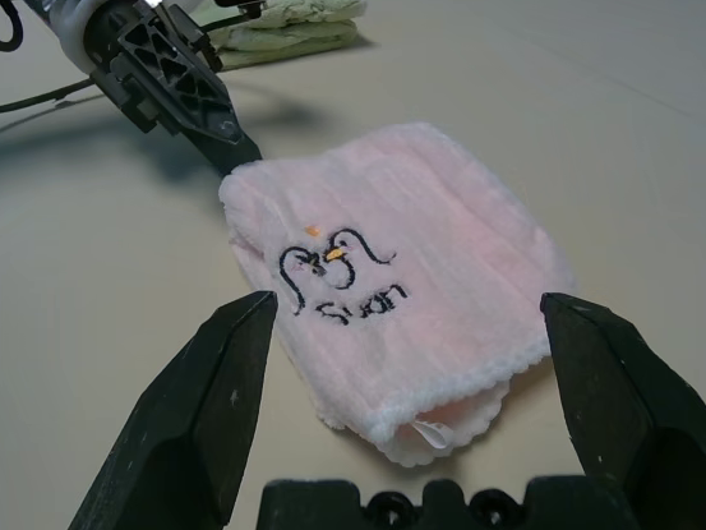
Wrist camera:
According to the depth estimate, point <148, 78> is 26 cm from the camera.
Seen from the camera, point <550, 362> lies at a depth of 23 cm.
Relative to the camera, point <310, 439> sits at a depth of 20 cm.
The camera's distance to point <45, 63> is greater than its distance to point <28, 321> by 20 cm.
